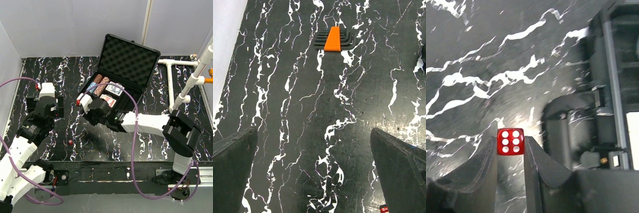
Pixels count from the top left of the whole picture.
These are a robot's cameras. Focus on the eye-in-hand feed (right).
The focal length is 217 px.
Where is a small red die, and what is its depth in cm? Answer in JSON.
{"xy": [510, 140], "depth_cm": 13.8}
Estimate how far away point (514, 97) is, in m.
0.246
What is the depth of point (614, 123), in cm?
20.2
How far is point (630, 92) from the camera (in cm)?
24.5
